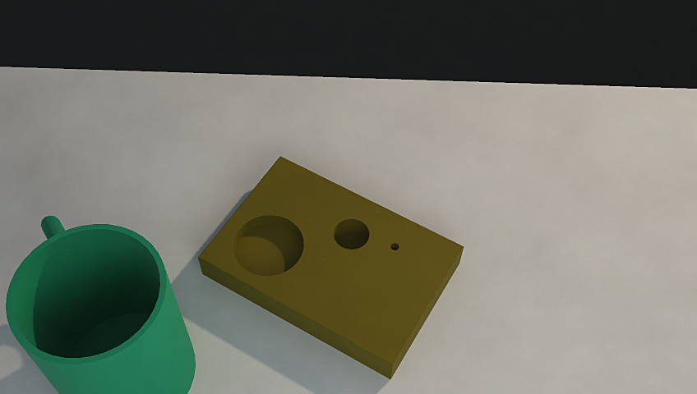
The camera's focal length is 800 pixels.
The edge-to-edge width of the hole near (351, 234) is 0.022 meters.
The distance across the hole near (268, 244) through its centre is 0.043 meters.
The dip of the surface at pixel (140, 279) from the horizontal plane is 90°.
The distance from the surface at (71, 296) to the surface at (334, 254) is 0.151 meters.
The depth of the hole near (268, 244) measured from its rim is 0.011 meters.
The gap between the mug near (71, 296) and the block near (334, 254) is 0.035 meters.
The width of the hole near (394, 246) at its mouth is 0.005 meters.
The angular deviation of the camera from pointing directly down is 34°.
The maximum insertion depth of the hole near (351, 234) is 0.015 meters.
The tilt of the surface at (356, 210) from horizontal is 0°.
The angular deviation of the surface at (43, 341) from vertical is 0°.
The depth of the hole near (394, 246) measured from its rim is 0.005 meters.
